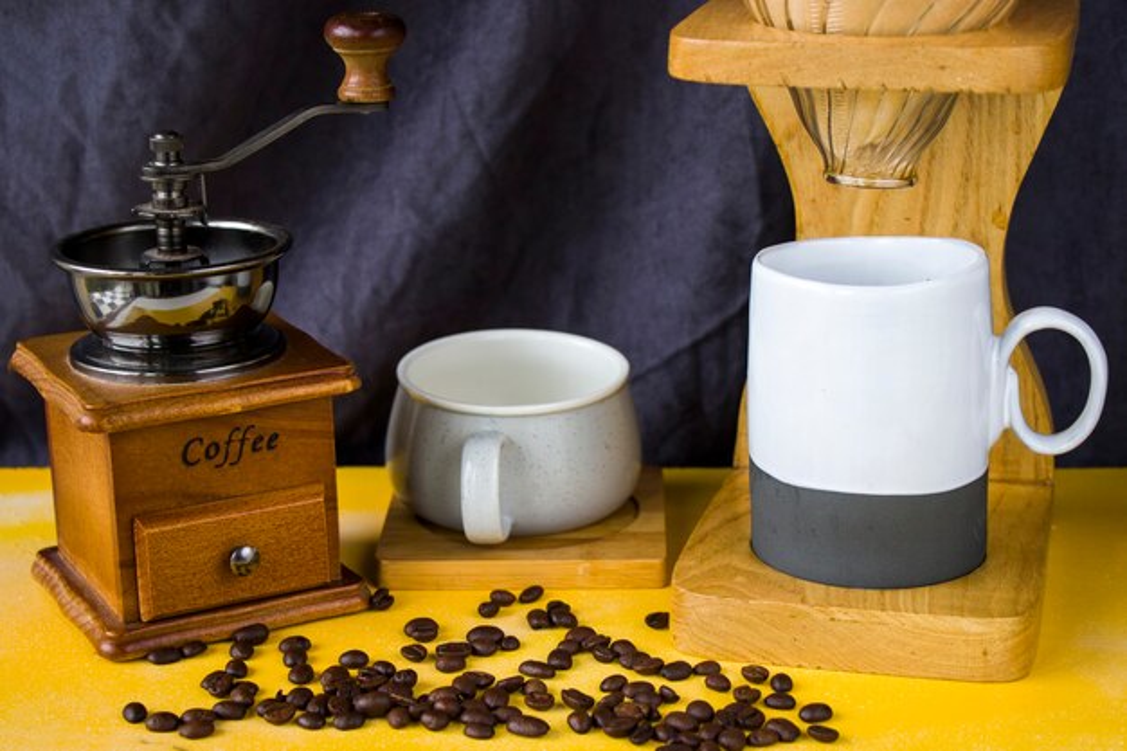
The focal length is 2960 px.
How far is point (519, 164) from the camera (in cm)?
115.7
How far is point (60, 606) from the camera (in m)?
1.020
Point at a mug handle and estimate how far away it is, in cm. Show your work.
Location: (1014, 391)
Endpoints: (1045, 308), (1059, 452)
Size in pixels = √((1059 - 1045)² + (452 - 308)²) = 145 px
Actual size ≈ 4.7 cm
Depth = focal length × actual size / size in pixels = 2960 × 4.7 / 145 = 95.9 cm
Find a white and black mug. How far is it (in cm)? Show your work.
Location: (884, 406)
Endpoints: (856, 586), (913, 236)
Size in pixels = √((913 - 856)² + (586 - 236)²) = 355 px
Actual size ≈ 11.5 cm
Depth = focal length × actual size / size in pixels = 2960 × 11.5 / 355 = 95.9 cm
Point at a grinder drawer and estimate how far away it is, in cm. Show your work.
Location: (231, 551)
Endpoints: (137, 573), (326, 530)
Size in pixels = √((326 - 137)² + (573 - 530)²) = 194 px
Actual size ≈ 6.5 cm
Depth = focal length × actual size / size in pixels = 2960 × 6.5 / 194 = 99.2 cm
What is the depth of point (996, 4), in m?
0.909
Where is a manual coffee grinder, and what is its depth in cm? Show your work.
Location: (195, 407)
Endpoints: (157, 645), (330, 18)
Size in pixels = √((330 - 157)² + (645 - 18)²) = 650 px
Actual size ≈ 21.8 cm
Depth = focal length × actual size / size in pixels = 2960 × 21.8 / 650 = 99.3 cm
